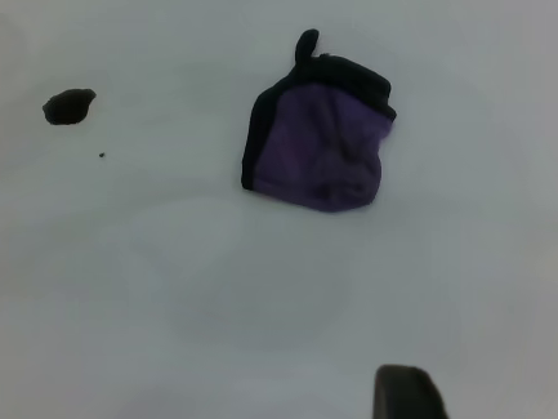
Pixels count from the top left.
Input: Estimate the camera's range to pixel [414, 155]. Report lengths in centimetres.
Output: 58.0 centimetres
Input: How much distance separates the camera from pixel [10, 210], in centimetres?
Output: 55.5 centimetres
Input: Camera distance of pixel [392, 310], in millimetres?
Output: 514 millimetres
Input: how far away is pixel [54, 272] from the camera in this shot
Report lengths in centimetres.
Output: 52.8 centimetres
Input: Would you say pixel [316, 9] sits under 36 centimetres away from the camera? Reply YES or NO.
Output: NO
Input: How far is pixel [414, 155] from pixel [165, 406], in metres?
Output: 0.253 metres
